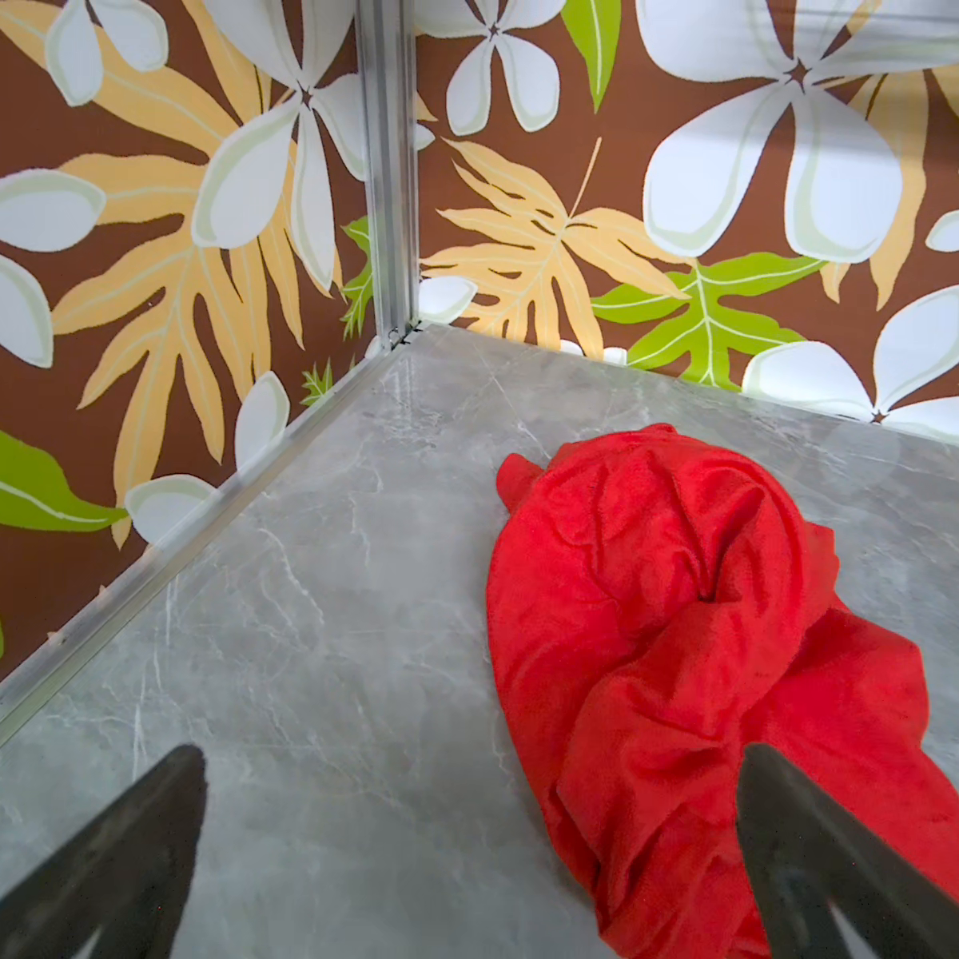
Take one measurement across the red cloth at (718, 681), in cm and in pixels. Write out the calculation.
Actual size ≈ 18.0 cm
Edges: (514, 741), (892, 632)
Apparent size = √((892 - 514)² + (741 - 632)²) = 393 px
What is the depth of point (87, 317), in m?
0.295
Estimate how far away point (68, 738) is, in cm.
24.5
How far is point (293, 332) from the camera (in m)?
0.466
